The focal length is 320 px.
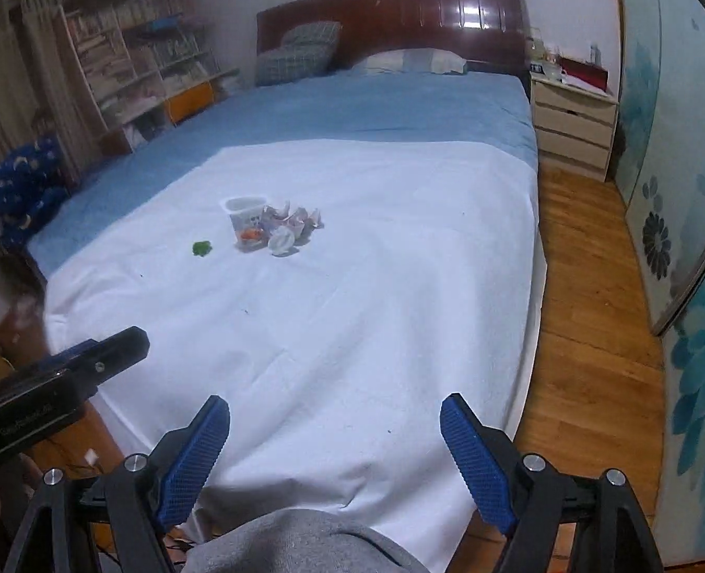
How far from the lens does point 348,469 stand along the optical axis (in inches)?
7.64

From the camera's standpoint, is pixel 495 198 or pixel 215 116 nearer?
pixel 495 198

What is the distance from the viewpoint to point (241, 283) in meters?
0.358

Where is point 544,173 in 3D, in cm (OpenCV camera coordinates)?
(102.7, -62.3, 142.0)

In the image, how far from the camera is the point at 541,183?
1348 mm

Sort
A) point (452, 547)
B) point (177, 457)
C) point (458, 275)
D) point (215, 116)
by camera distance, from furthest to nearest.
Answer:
point (215, 116), point (458, 275), point (452, 547), point (177, 457)

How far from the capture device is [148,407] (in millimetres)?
243

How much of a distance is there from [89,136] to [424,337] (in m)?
2.554

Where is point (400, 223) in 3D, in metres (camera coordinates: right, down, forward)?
(0.061, -0.080, 0.398)

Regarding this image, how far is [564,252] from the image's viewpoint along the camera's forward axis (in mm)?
1018

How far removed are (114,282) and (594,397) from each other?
1.115m

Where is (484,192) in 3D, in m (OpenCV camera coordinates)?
(0.198, -0.143, 0.438)

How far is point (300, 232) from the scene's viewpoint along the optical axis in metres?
0.404

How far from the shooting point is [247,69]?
6.892 ft

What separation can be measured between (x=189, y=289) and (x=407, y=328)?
0.899ft

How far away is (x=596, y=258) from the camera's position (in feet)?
3.215

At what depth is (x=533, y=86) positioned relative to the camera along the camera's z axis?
120.6 centimetres

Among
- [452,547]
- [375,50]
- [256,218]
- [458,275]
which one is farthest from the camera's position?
[375,50]

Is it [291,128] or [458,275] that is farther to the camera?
[291,128]

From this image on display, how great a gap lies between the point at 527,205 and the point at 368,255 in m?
0.295

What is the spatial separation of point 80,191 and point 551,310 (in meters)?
2.100

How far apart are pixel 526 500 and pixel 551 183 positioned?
1711 millimetres

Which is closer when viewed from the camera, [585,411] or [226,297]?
[226,297]
